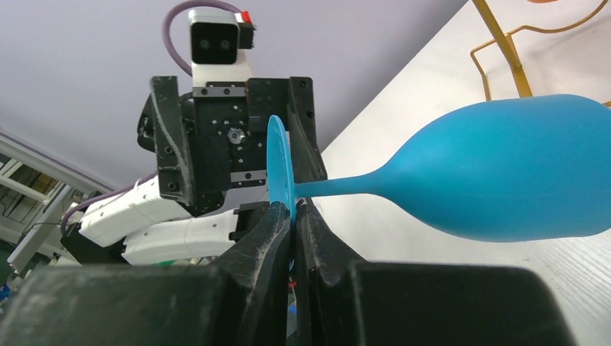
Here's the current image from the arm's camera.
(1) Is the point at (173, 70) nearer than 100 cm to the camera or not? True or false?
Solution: true
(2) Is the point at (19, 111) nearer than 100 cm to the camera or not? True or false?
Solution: true
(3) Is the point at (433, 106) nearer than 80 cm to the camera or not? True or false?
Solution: true
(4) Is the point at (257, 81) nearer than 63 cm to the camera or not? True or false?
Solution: true
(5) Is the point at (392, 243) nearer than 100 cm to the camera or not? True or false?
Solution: true
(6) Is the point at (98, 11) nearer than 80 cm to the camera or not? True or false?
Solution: true
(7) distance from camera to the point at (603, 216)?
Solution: 16 cm
